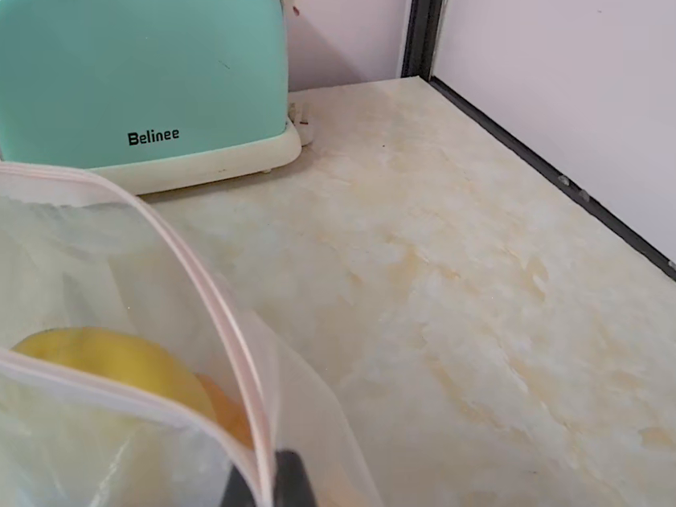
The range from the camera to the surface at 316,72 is 71.2 centimetres.
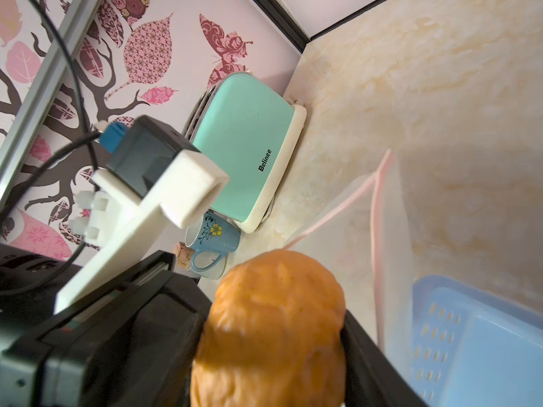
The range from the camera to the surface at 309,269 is 8.4 centimetres.
